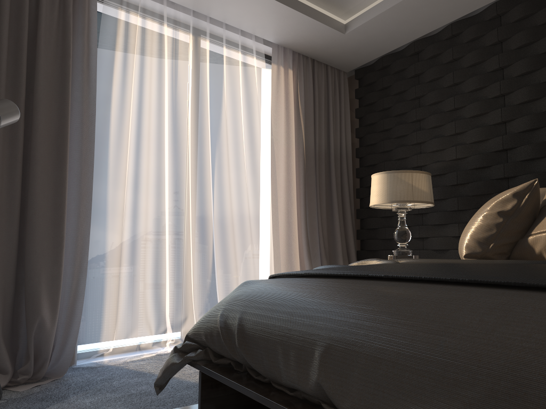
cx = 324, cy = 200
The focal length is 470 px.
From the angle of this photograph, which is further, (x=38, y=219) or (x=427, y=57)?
(x=427, y=57)

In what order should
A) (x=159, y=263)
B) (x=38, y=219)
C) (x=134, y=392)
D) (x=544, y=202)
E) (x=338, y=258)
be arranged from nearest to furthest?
(x=544, y=202)
(x=134, y=392)
(x=38, y=219)
(x=159, y=263)
(x=338, y=258)

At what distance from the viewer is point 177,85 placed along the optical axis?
11.2ft

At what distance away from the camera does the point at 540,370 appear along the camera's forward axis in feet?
2.59

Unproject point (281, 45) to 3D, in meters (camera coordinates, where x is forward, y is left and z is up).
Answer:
(4.15, 0.38, 1.37)

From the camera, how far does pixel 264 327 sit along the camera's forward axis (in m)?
1.49

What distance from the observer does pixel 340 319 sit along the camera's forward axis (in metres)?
1.24

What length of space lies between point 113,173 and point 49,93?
23.2 inches

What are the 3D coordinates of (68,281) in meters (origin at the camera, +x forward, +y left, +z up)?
(2.70, 1.47, -0.47)

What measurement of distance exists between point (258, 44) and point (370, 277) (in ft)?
9.95

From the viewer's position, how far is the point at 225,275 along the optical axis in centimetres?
361

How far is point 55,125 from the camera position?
8.99 feet

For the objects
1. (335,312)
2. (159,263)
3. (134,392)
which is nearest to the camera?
(335,312)

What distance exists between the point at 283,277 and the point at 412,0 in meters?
2.40

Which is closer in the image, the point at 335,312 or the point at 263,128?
the point at 335,312

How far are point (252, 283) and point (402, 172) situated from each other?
1626mm

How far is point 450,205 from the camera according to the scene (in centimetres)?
364

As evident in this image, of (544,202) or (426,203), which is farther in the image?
(426,203)

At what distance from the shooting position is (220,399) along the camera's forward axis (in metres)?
1.77

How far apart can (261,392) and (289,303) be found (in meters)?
0.27

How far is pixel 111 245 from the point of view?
298 centimetres

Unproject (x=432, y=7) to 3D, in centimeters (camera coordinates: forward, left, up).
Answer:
(351, -81, 144)

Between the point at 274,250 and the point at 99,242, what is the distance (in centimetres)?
141
